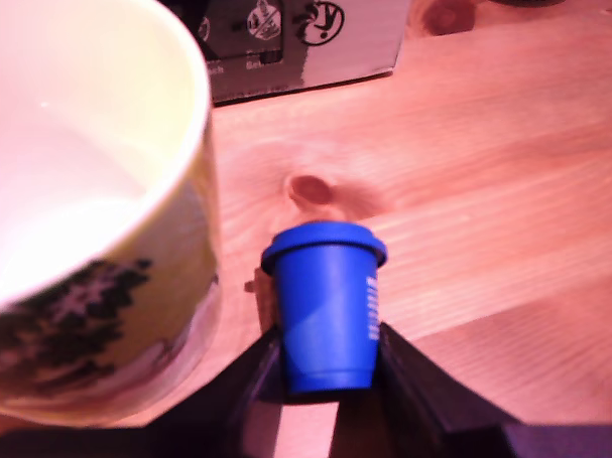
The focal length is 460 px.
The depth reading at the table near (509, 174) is 0.180 meters.
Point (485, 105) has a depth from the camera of 0.203 meters.
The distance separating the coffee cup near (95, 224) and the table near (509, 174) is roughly 0.151 meters.
